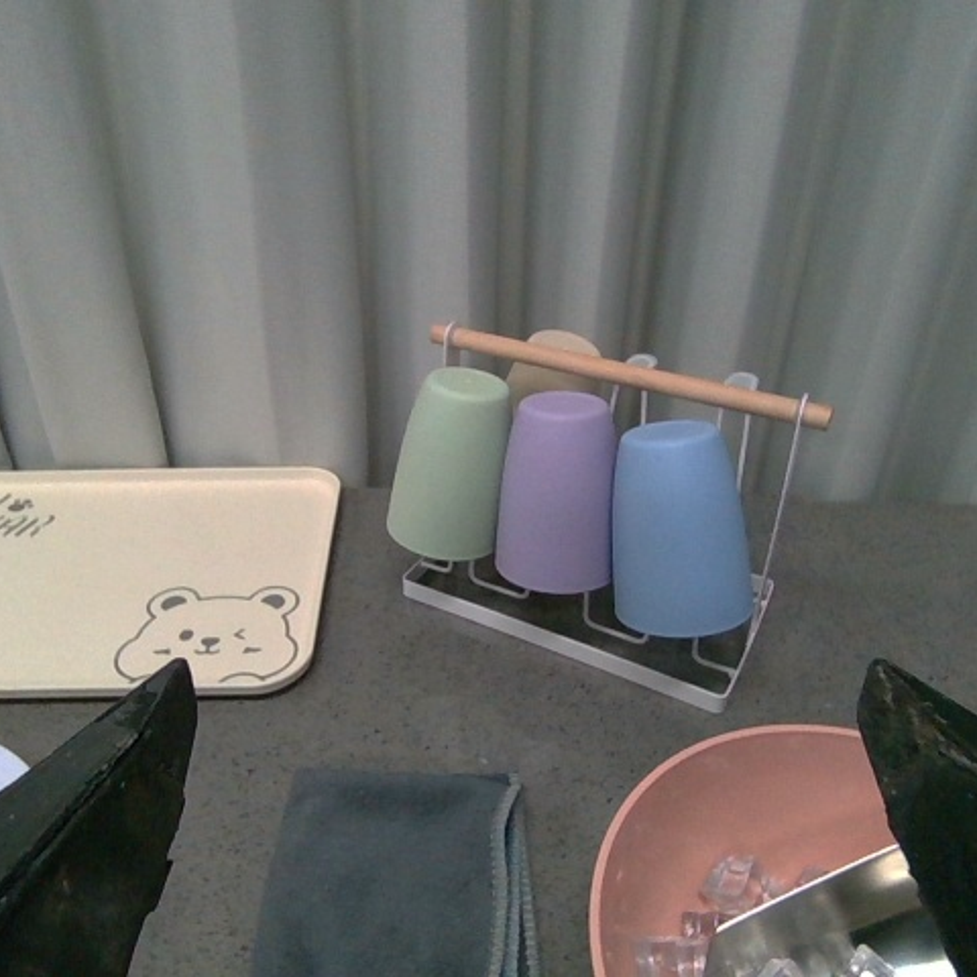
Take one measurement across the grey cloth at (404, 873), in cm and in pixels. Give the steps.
True span: about 12.1 cm
Endpoints: (269, 873), (528, 873)
Span in pixels = 528 - 269 = 259 px
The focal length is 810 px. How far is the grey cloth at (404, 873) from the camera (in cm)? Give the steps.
Depth = focal length * true span / span in pixels = 810 * 12.1 / 259 = 37.8 cm
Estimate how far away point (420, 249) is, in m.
0.628
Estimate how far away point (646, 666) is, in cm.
49.9
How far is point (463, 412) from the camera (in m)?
0.479
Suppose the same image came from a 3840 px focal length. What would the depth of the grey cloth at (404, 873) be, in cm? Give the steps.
Depth = focal length * true span / span in pixels = 3840 * 12.1 / 259 = 179.4 cm
